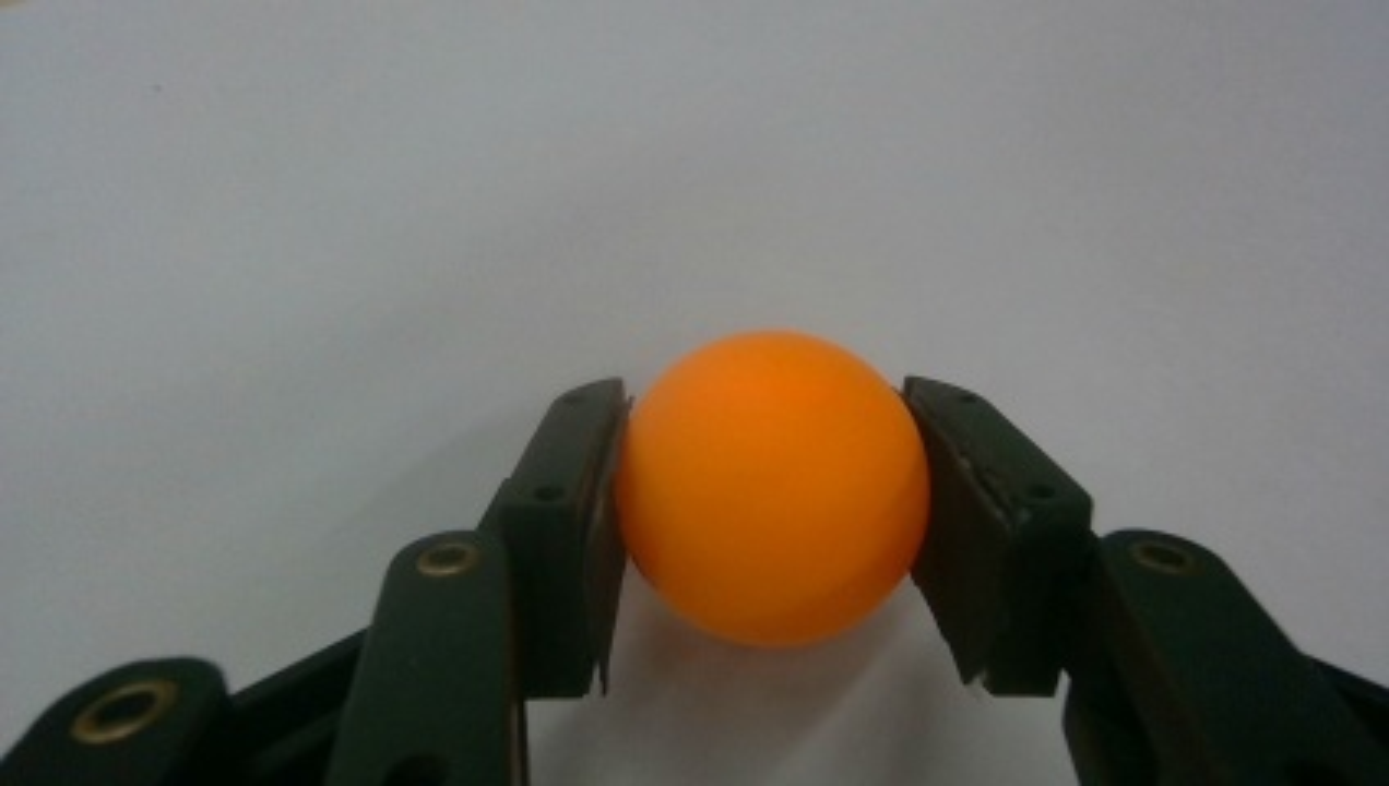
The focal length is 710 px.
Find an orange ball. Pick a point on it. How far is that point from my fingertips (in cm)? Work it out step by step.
Where the fingertips would meet: at (755, 440), depth ~ 11.4 cm
Orange ball: at (774, 483), depth ~ 6.7 cm
Ahead = object depth - fingertip depth = 6.7 - 11.4 = -4.7 cm
Right of the fingertips ~ -0.2 cm
Down from the fingertips ~ 0.1 cm
Total distance = sqrt(ahead**2 + right**2 + down**2) = sqrt((-4.7)**2 + (-0.2)**2 + 0.1**2) = 4.7 cm
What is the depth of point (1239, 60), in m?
0.208
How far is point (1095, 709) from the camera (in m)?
0.065
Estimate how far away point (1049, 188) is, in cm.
17.1
